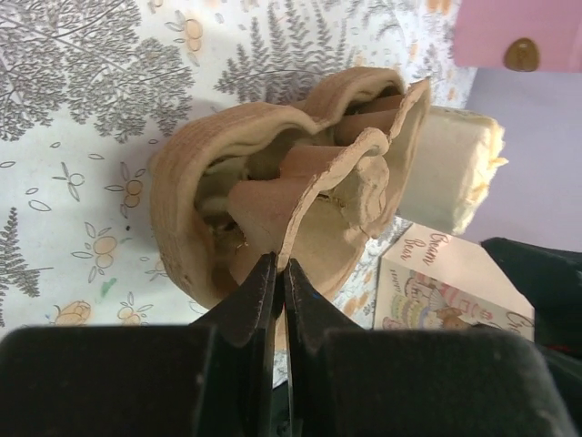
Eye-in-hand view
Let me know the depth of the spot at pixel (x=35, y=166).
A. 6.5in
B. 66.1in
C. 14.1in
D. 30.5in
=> A
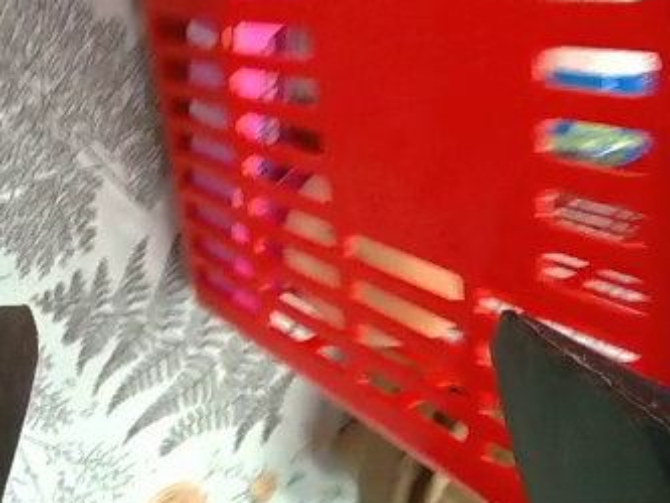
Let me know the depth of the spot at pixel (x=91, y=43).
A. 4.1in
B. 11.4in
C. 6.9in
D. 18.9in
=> B
